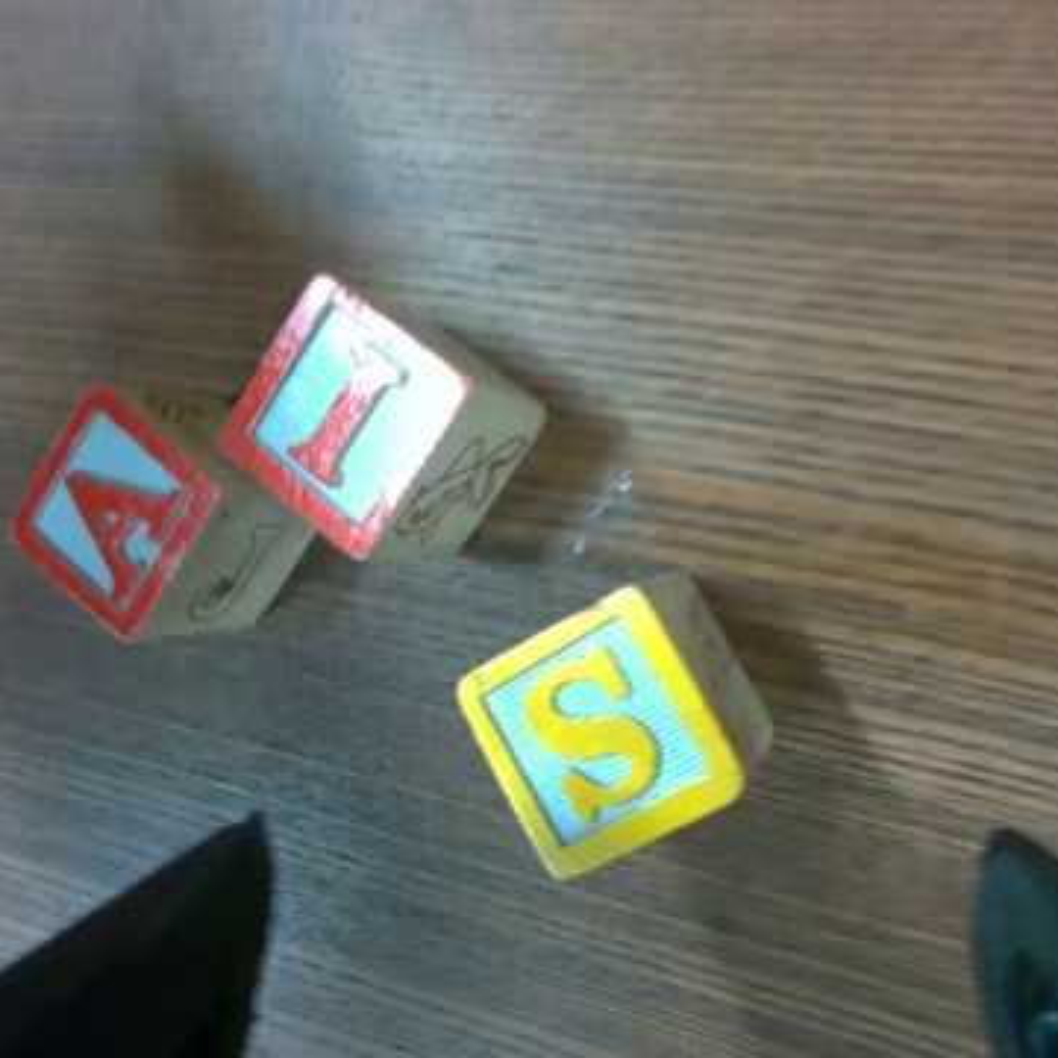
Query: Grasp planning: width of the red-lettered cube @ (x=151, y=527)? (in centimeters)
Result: 4.1 cm
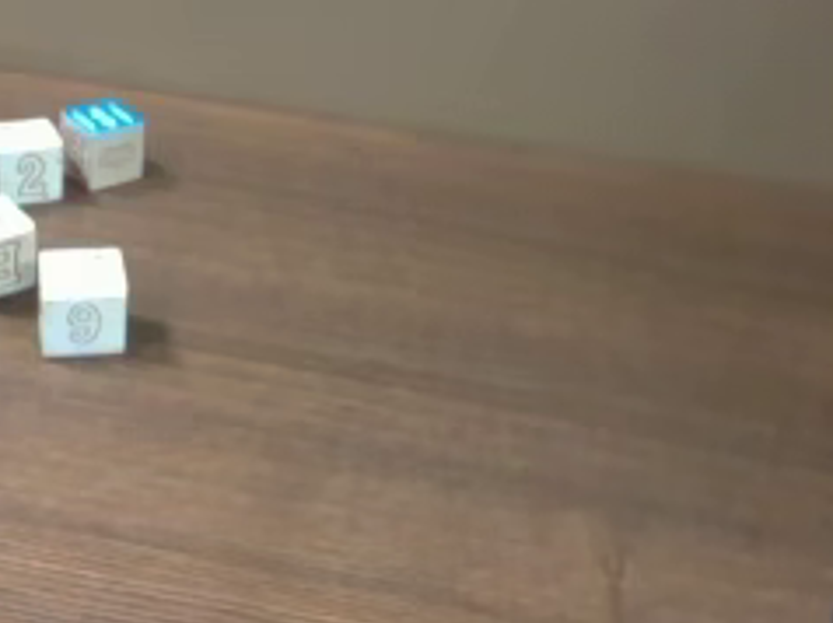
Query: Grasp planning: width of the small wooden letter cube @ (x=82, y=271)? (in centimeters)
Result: 3.1 cm
